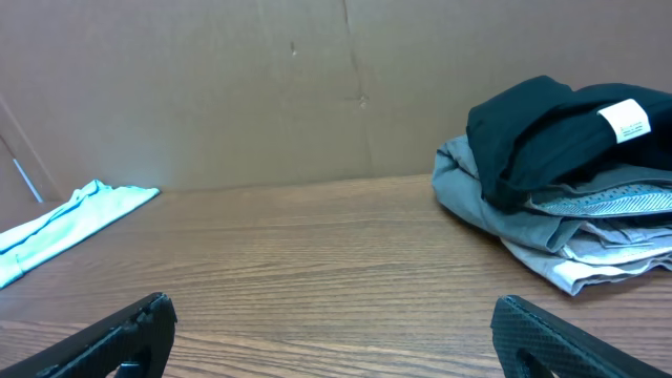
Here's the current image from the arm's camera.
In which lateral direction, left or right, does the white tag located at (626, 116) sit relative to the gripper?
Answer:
It's right for the white tag located at (626, 116).
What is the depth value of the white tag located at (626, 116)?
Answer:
0.283 metres.
